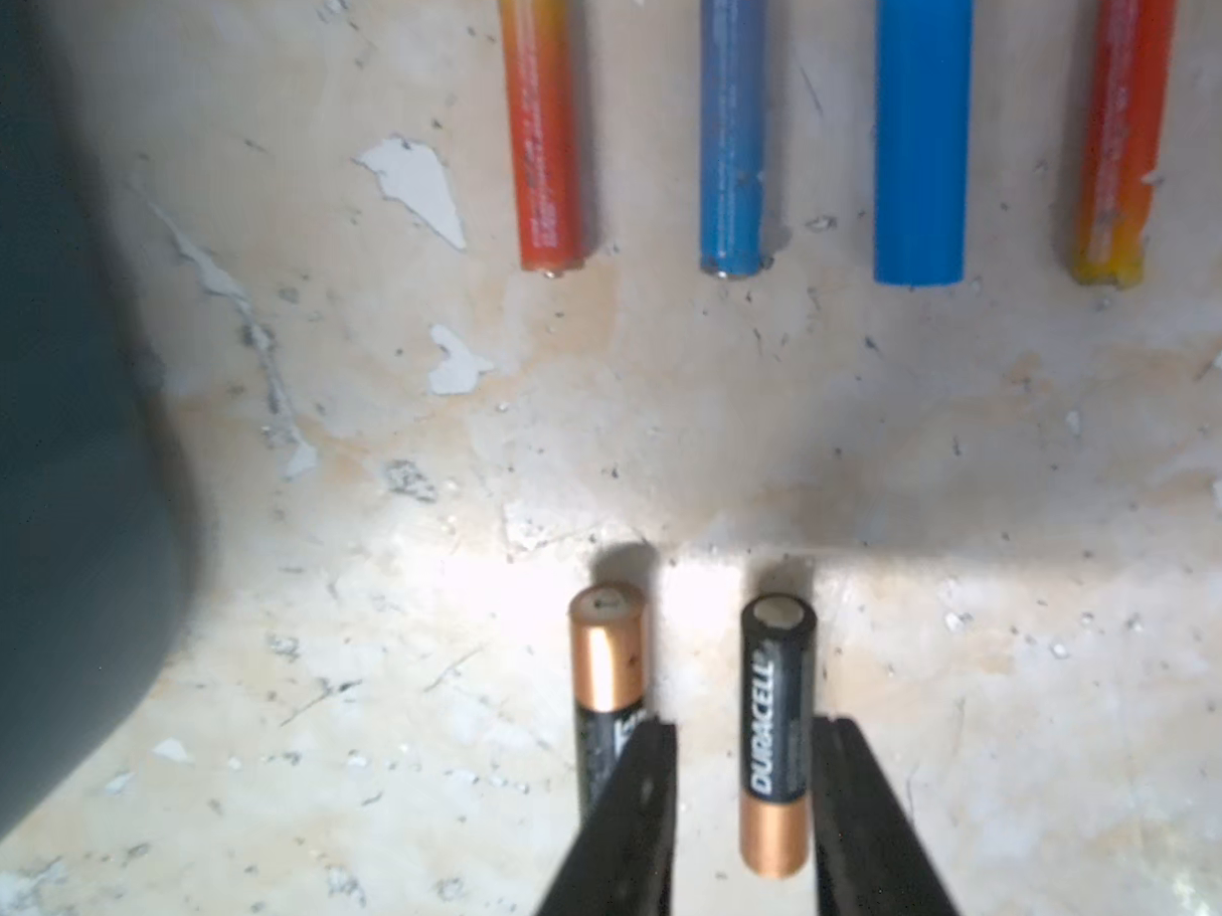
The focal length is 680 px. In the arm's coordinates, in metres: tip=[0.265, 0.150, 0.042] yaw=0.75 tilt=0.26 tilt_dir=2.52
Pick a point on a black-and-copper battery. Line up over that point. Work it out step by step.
Black-and-copper battery: pixel (777, 619)
Spot straight below the gripper: (725, 621)
Offset right in the picture ≈ 0.010 m
Offset up in the picture ≈ 0.006 m
Picture right, in the arm's axes = (cos(yaw), sin(yaw)) = (cos(0.75), sin(0.75)) = (0.732, 0.682)
Picture up, in the arm's axes = (-sin(yaw), cos(yaw)) = (-0.682, 0.732)
Move = offset right · picture right + offset up · picture up = 0.010 · (0.732, 0.682) + 0.006 · (-0.682, 0.732) = (0.003, 0.011) m
Target = tip + move = (0.265, 0.150) + (0.003, 0.011) = (0.268, 0.161) m
Length of the move = √(0.003² + 0.011²) = 0.011 m
Lined up before moving (within 0.02 m)? 0.011 < 0.02, so yes
